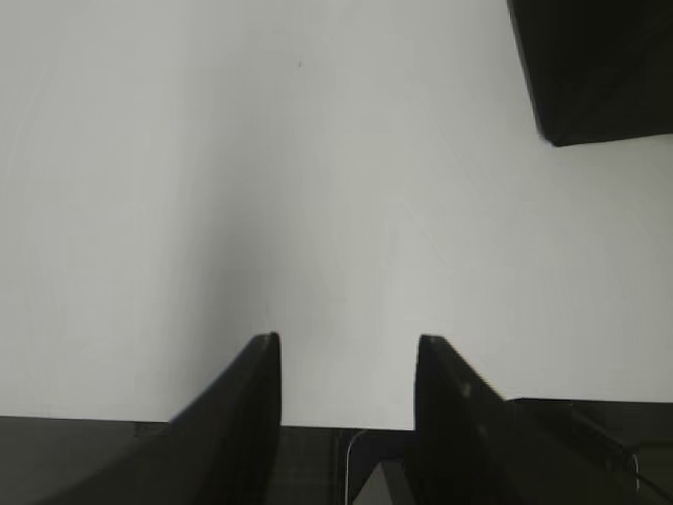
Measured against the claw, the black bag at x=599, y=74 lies right.
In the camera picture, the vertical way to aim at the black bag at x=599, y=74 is up.
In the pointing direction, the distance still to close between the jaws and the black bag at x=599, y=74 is 9.2 inches.
